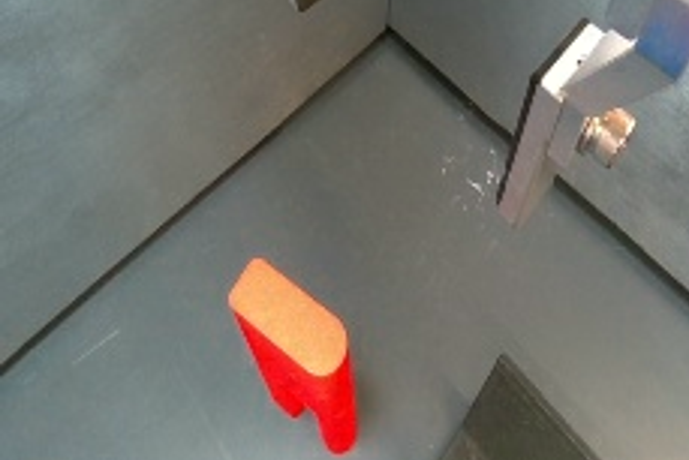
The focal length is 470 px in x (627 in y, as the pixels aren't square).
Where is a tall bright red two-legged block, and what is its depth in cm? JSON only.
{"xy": [302, 350], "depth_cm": 18.5}
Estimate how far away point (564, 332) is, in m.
0.293
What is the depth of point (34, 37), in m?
0.279
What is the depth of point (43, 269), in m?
0.287
